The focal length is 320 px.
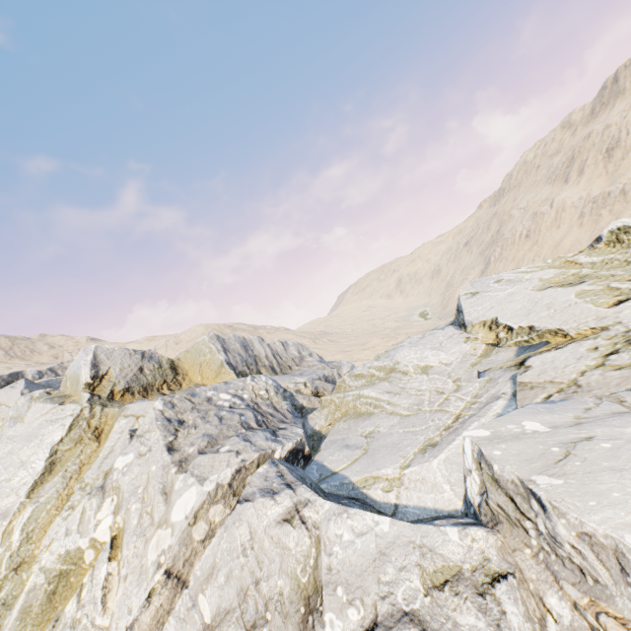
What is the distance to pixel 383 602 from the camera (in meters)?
4.27

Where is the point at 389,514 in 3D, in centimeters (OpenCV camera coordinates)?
(171, 457, 726)

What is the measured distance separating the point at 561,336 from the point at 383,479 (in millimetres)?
6374

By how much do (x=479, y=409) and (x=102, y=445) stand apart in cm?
1619

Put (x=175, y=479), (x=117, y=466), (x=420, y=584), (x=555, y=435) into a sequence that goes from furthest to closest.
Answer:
(x=117, y=466)
(x=175, y=479)
(x=555, y=435)
(x=420, y=584)

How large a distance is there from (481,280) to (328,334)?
65245mm

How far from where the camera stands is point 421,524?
16.1ft

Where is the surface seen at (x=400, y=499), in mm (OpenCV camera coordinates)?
(1947, 4198, 7203)

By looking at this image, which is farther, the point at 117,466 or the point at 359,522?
the point at 117,466

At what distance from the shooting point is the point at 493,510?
4.61m

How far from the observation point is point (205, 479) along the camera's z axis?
746cm

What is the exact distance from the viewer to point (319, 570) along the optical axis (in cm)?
492

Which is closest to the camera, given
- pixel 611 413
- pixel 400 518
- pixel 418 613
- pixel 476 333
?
pixel 418 613

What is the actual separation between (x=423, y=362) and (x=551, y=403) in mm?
6403

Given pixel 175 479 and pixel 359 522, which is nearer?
pixel 359 522

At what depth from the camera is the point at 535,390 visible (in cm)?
781

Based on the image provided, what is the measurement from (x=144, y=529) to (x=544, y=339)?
38.2 feet

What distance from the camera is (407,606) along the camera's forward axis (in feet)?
13.5

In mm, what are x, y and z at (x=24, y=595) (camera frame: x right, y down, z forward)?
(-6861, 6582, 7430)

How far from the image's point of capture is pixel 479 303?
12.8 meters

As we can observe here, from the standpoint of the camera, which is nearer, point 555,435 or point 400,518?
point 555,435

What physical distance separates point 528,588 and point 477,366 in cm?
699

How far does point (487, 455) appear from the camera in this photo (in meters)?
4.72
